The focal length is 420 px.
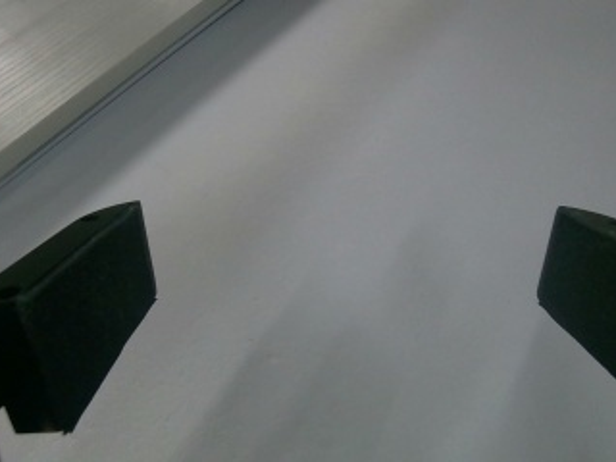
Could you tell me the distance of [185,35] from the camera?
226 mm

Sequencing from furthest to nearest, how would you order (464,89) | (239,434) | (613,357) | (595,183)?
(464,89), (595,183), (239,434), (613,357)

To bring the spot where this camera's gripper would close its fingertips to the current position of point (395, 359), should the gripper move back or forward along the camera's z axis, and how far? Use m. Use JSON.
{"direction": "forward", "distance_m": 0.023}

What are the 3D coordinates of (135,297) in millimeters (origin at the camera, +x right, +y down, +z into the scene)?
(-36, 14, 88)

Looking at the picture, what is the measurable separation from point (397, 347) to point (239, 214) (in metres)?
0.079

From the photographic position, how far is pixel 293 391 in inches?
5.19

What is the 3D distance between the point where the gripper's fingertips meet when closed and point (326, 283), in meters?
0.043

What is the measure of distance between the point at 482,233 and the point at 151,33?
0.185 metres

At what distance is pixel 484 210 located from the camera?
0.530ft

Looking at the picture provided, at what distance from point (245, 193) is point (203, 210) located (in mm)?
19

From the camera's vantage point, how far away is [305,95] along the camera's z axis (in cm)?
20.3

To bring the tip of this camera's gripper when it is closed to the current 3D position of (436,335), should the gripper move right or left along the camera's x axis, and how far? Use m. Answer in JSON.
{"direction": "right", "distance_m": 0.030}

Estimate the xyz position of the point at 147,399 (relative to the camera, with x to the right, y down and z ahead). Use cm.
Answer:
(-5.1, 5.4, 13.4)

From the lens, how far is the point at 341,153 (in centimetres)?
18.2

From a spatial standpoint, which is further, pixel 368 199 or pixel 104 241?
pixel 368 199

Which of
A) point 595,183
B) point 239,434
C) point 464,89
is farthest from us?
point 464,89

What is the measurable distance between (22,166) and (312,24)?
0.534 feet

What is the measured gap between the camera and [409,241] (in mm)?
157

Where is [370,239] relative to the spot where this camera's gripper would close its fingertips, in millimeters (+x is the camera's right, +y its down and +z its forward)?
(11, 1, 47)

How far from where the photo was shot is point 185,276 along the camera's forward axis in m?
0.156

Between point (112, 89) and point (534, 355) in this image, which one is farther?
point (112, 89)

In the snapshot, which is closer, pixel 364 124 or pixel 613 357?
pixel 613 357

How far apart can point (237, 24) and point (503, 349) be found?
0.704 feet

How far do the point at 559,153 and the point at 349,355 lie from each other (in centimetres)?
12.4

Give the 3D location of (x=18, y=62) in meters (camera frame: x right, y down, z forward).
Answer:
(-0.144, -0.084, 0.210)

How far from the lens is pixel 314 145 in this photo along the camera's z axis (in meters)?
0.186

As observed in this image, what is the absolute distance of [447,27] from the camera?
0.222 meters
